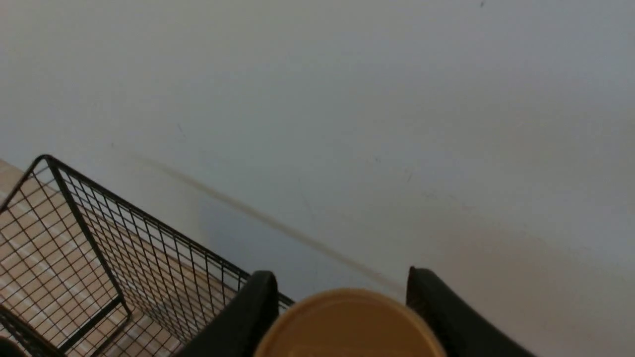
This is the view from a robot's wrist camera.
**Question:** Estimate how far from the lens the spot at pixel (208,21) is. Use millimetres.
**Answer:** 335mm

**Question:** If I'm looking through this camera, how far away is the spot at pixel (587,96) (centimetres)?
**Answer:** 23.0cm

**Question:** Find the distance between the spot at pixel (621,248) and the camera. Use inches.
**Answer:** 10.7in

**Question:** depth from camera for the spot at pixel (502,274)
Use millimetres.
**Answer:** 337mm

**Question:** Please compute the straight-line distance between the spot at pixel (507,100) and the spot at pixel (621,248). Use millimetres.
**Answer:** 117mm

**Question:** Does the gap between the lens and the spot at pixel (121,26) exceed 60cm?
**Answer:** Nope

